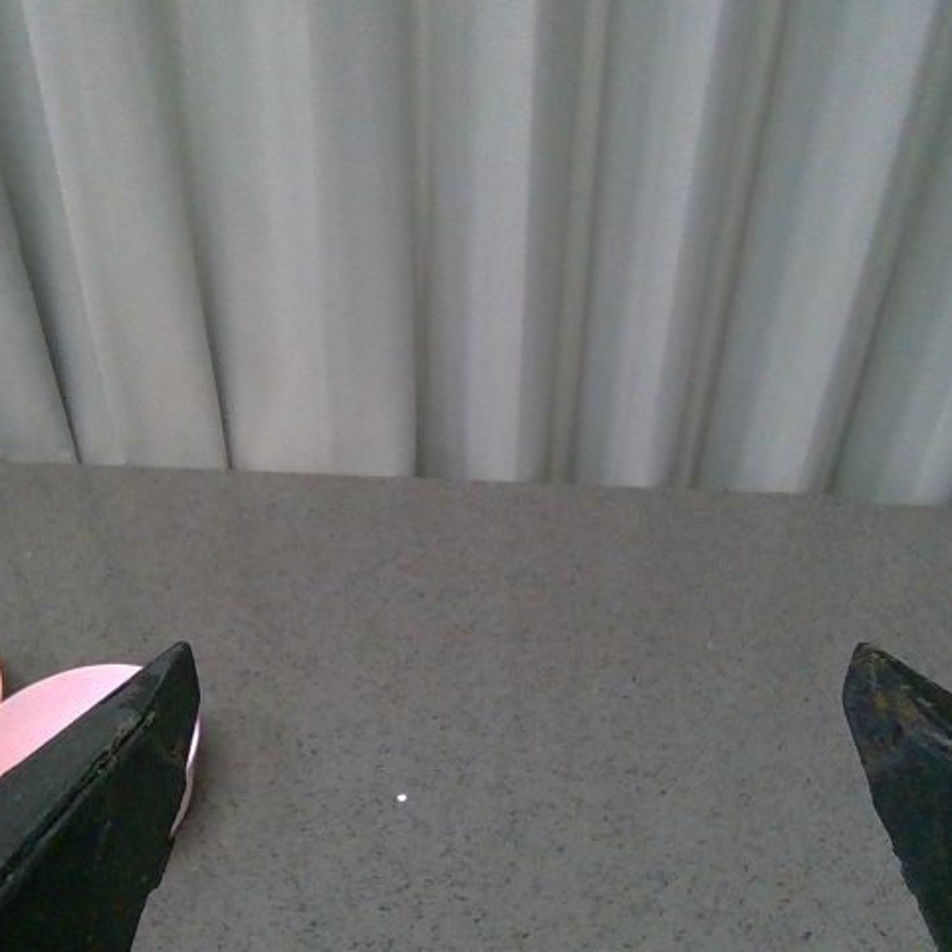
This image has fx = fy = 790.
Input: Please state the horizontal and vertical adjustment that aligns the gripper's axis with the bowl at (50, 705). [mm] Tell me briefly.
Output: Approximately 225 millimeters left and 253 millimeters down.
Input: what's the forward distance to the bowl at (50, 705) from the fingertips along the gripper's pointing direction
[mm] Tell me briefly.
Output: 239 millimeters along the approach axis.
